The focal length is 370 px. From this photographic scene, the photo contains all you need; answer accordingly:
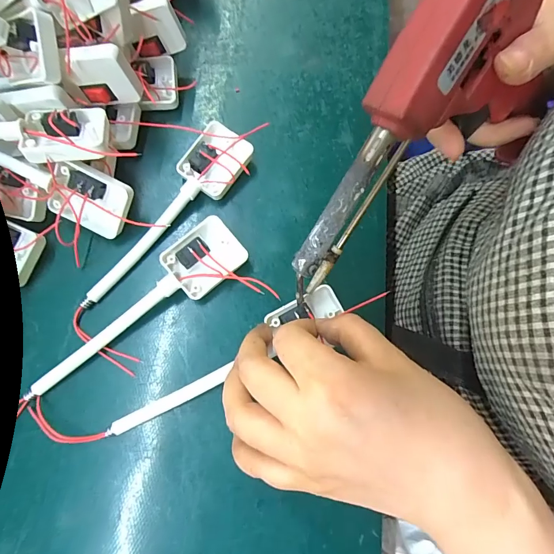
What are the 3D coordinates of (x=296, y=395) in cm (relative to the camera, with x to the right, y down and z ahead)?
(0.8, 5.1, 15.6)

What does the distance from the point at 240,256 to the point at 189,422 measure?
107 millimetres

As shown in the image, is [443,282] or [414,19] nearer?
[414,19]

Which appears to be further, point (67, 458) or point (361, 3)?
point (361, 3)

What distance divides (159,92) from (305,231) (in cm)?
15.9

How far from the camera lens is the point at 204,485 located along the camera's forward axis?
0.211m

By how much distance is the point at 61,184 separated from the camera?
23.6 cm

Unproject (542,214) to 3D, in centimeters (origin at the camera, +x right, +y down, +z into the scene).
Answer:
(11.2, -2.6, 15.4)

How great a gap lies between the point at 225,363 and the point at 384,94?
0.173 meters

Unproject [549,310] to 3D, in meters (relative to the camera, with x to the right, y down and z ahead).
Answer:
(0.106, 0.013, 0.142)

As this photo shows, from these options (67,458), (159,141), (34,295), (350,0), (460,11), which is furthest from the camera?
(350,0)

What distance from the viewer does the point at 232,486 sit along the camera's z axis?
0.696 ft

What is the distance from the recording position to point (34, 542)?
0.202m

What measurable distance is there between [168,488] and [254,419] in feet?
0.269

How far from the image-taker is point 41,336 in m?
0.233

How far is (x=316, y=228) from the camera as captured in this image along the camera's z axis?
190mm

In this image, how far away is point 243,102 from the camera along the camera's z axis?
0.969 feet

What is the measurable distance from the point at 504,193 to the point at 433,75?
205 millimetres

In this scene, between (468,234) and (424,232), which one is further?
(424,232)

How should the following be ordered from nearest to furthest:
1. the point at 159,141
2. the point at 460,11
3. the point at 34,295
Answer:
the point at 460,11
the point at 34,295
the point at 159,141

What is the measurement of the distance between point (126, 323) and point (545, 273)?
0.719 feet

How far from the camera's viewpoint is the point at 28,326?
23.7 cm

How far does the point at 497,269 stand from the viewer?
0.176 m
